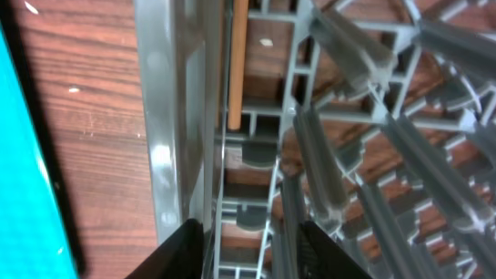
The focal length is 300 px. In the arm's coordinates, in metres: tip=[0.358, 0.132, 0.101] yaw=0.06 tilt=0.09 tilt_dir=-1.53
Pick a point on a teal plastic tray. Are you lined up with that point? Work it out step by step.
Teal plastic tray: at (15, 254)
Going straight down, the gripper lands at: (249, 112)
Gap right in the picture ≈ -0.209 m
Gap up in the picture ≈ -0.153 m
Picture right, in the arm's axes = (cos(yaw), sin(yaw)) = (cos(0.06), sin(0.06)) = (0.998, 0.060)
Picture up, in the arm's axes = (-sin(yaw), cos(yaw)) = (-0.060, 0.998)
Move = gap right · picture right + gap up · picture up = -0.209 · (0.998, 0.060) + (-0.153) · (-0.060, 0.998) = (-0.199, -0.165) m
Target = tip + move = (0.358, 0.132) + (-0.199, -0.165) = (0.159, -0.033) m
Distance to move = √((-0.199)² + (-0.165)²) = 0.259 m
Lined up (within 0.02 m)? 0.259 ≥ 0.02, so no
